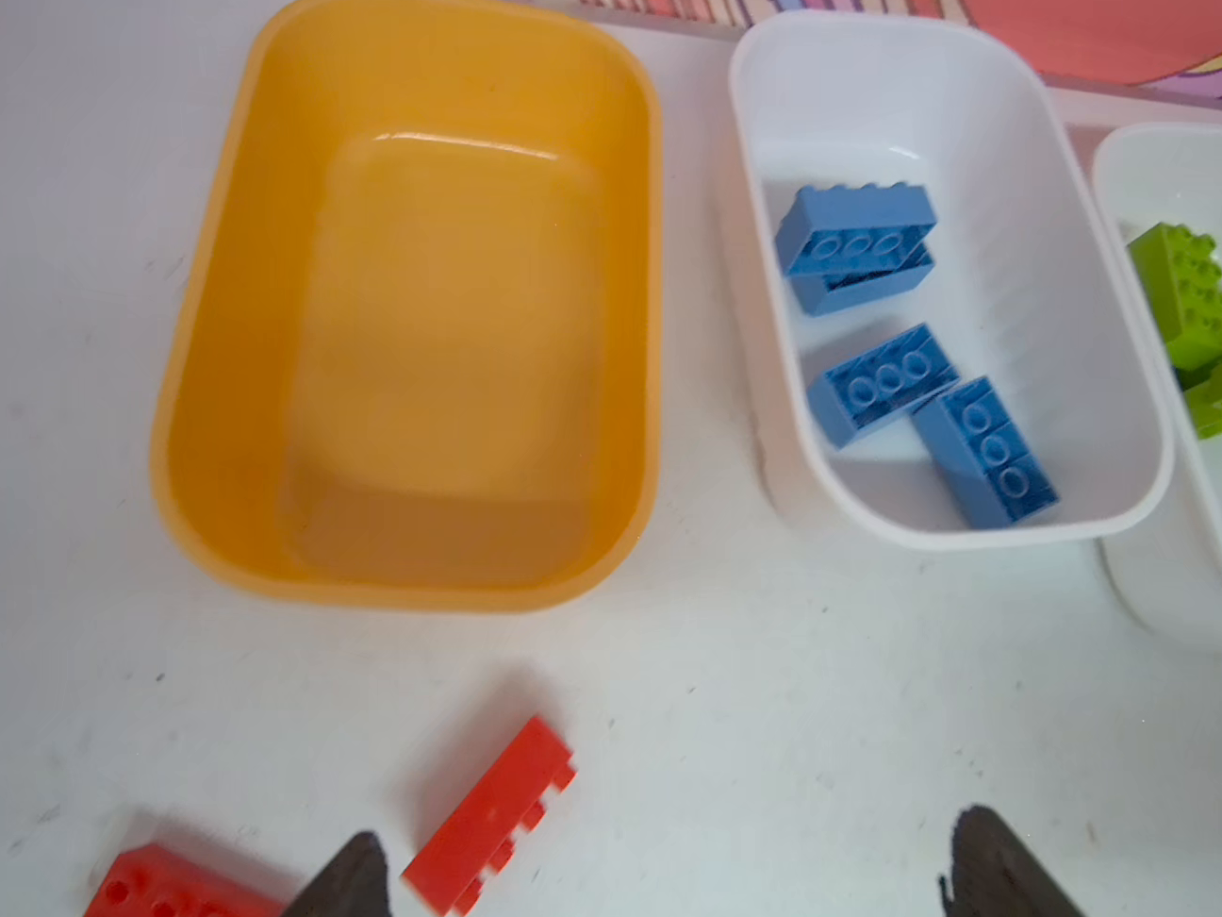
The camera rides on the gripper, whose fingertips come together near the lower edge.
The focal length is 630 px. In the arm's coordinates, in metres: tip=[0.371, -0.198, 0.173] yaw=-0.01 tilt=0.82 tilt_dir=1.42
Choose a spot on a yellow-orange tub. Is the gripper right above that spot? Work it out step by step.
Yellow-orange tub: pixel (216, 397)
Where the gripper would land: (546, 807)
Error right in the picture ≈ -0.122 m
Error up in the picture ≈ 0.129 m
Picture right, in the arm's axes = (cos(yaw), sin(yaw)) = (cos(-0.01), sin(-0.01)) = (1.000, -0.010)
Picture up, in the arm's axes = (-sin(yaw), cos(yaw)) = (0.010, 1.000)
Move = error right * picture right + error up * picture up = -0.122 * (1.000, -0.010) + 0.129 * (0.010, 1.000) = (-0.121, 0.130) m
Target = tip + move = (0.371, -0.198) + (-0.121, 0.130) = (0.250, -0.068) m
Length of the move = sqrt((-0.121)^2 + 0.130^2) = 0.178 m
Lined up (within 0.02 m)? 0.178 >= 0.02, so no
